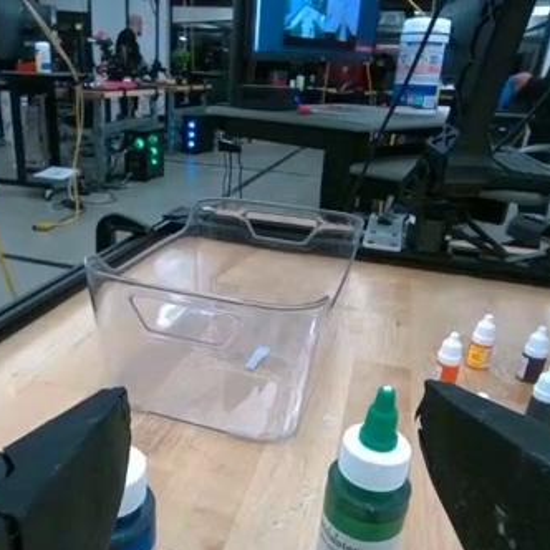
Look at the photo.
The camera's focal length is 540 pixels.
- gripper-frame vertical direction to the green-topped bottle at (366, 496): down
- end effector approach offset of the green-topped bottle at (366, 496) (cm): 8
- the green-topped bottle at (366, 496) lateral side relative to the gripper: right
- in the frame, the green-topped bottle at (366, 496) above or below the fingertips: below
